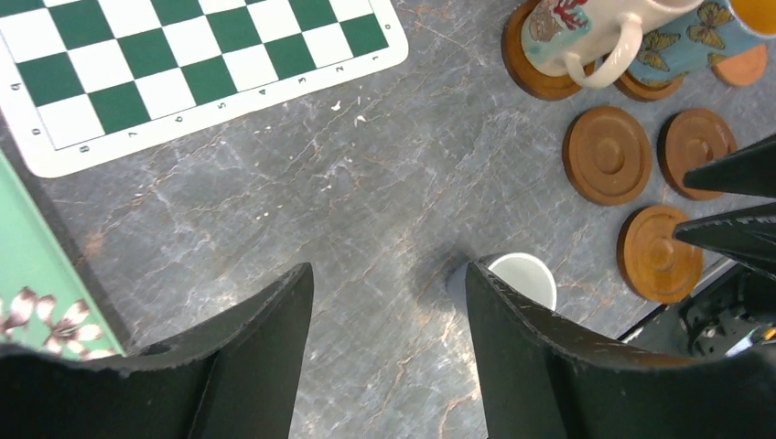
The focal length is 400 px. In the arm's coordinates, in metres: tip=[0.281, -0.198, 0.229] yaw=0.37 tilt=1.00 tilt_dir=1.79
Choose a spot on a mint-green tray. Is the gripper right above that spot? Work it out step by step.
Mint-green tray: at (52, 320)
Where the gripper would land: (337, 266)
Gap right in the image ≈ -0.217 m
Gap up in the image ≈ -0.040 m
Image right, in the arm's axes = (cos(yaw), sin(yaw)) = (cos(0.37), sin(0.37)) = (0.932, 0.362)
Image up, in the arm's axes = (-sin(yaw), cos(yaw)) = (-0.362, 0.932)
Move = gap right × image right + gap up × image up = -0.217 × (0.932, 0.362) + (-0.040) × (-0.362, 0.932) = (-0.188, -0.116) m
Goal = tip + move = (0.281, -0.198) + (-0.188, -0.116) = (0.093, -0.314) m
Length of the move = √((-0.188)² + (-0.116)²) = 0.221 m
Lined up (within 0.02 m)? 0.221 ≥ 0.02, so no
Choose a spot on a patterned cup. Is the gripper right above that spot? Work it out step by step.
Patterned cup: at (728, 26)
Where the gripper would land: (337, 266)
Gap right in the image ≈ 0.323 m
Gap up in the image ≈ 0.204 m
Image right, in the arm's axes = (cos(yaw), sin(yaw)) = (cos(0.37), sin(0.37)) = (0.932, 0.362)
Image up, in the arm's axes = (-sin(yaw), cos(yaw)) = (-0.362, 0.932)
Move = gap right × image right + gap up × image up = 0.323 × (0.932, 0.362) + 0.204 × (-0.362, 0.932) = (0.227, 0.307) m
Goal = tip + move = (0.281, -0.198) + (0.227, 0.307) = (0.508, 0.109) m
Length of the move = √(0.227² + 0.307²) = 0.382 m
Lined up (within 0.02 m)? 0.382 ≥ 0.02, so no
